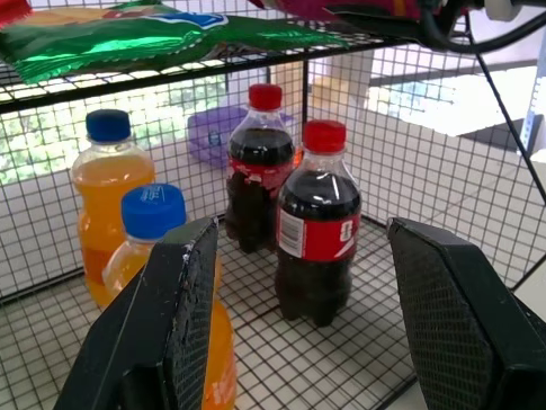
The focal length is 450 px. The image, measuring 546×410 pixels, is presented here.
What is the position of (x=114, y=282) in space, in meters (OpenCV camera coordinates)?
(-0.077, 0.037, 0.214)

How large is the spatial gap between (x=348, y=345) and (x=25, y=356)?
23.9cm

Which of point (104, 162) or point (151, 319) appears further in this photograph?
point (104, 162)

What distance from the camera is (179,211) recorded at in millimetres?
206

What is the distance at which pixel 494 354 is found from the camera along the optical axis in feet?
0.201

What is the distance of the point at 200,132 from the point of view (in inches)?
23.64

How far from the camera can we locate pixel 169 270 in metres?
0.072

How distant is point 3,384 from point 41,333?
47 millimetres

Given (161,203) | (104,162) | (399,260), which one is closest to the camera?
(399,260)

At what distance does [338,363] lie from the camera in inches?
12.88

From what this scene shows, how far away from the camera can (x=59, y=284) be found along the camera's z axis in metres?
0.381

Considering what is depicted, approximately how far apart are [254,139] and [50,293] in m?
0.217

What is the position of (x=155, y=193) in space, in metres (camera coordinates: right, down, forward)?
(-0.054, -0.005, 0.203)

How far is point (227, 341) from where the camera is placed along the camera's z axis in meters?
0.256

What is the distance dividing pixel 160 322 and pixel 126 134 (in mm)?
227

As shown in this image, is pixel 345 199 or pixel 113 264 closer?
pixel 113 264

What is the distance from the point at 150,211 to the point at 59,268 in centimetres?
25.0

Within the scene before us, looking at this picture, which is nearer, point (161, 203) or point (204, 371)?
point (204, 371)

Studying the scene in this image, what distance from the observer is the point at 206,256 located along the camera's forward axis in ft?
0.287

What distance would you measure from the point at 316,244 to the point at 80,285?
0.692 feet

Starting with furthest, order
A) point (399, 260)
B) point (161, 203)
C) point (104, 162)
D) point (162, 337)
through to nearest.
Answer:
point (104, 162), point (161, 203), point (399, 260), point (162, 337)

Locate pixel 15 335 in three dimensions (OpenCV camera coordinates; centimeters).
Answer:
(-19.7, 10.0, 33.3)

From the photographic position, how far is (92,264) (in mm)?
301
